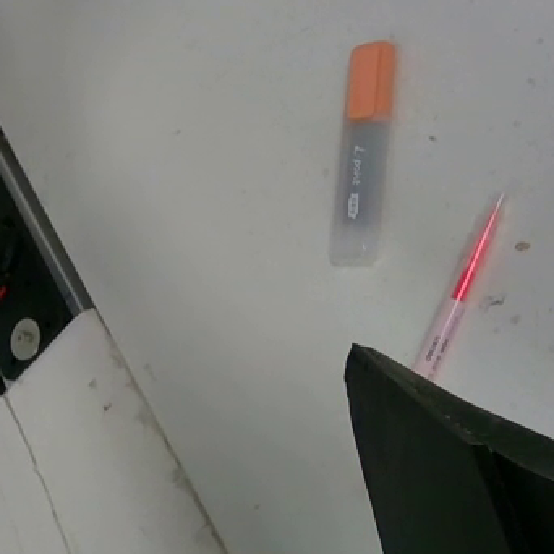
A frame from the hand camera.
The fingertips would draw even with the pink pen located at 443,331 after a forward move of 86 mm.
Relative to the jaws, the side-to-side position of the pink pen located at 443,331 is 122 mm right.
